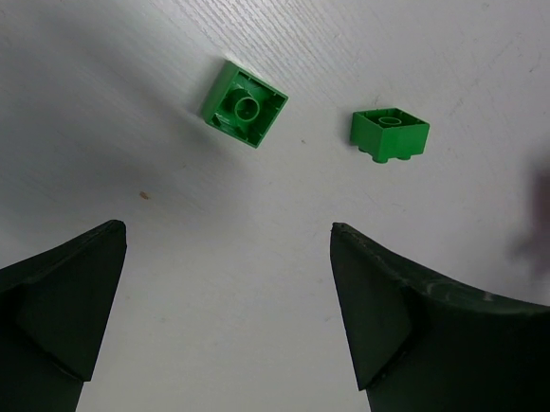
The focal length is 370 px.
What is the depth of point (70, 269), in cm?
10.2
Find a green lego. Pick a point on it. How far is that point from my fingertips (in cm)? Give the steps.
Where the fingertips would meet: at (226, 230), depth ~ 14.9 cm
Green lego: at (241, 106), depth ~ 19.6 cm
Forward = object depth - fingertip depth = 19.6 - 14.9 = 4.7 cm
Right of the fingertips ~ 0.6 cm
Down from the fingertips ~ -6.0 cm
Straight-line distance = sqrt(forward**2 + right**2 + down**2) = sqrt(4.7**2 + 0.6**2 + (-6.0)**2) = 7.6 cm
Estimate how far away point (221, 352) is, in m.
0.305
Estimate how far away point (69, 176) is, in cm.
20.2
